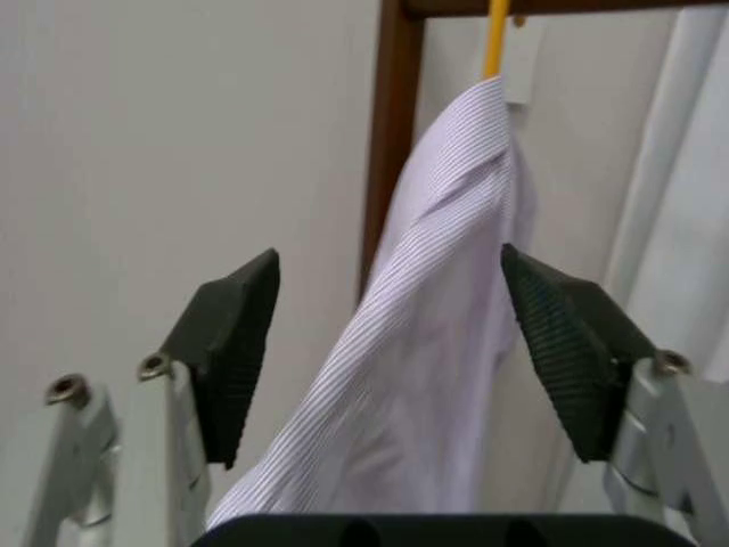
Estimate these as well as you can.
Okay, how far behind pixel (165, 317) does pixel (285, 402) sit? Pixel (285, 402) sits 3.0 inches further back.
What's the 3D distance pixel (285, 402) to pixel (301, 381)? roughly 1.4 inches
How far into the scene is pixel (301, 381), counting from the camera? Maybe 20.1 inches.
i need the depth for pixel (24, 400) Estimated at 17.2 inches.
